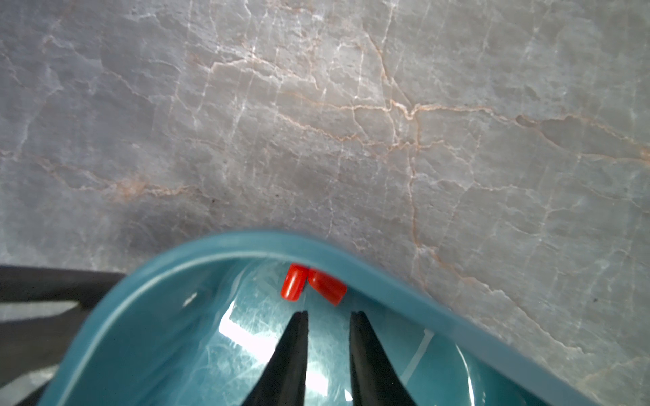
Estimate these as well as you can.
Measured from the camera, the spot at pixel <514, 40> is twelve centimetres away.
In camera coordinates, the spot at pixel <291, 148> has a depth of twelve centimetres.
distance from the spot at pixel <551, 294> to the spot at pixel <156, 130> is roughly twenty-two centimetres
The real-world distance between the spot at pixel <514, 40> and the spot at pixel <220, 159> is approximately sixteen centimetres.
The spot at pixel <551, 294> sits twelve centimetres from the camera.
